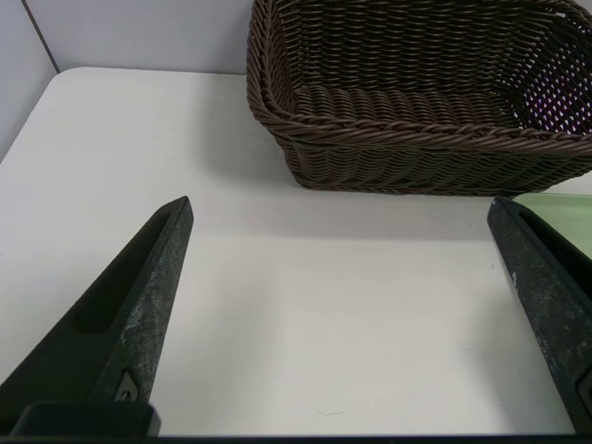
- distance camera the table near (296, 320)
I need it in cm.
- 27.7 centimeters
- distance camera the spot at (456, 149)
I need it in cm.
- 26.1 centimeters
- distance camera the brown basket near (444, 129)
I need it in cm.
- 25.1 centimeters
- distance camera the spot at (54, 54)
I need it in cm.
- 41.8 centimeters
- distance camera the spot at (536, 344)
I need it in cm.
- 27.4 centimeters
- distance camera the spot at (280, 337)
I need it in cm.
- 27.0 centimeters
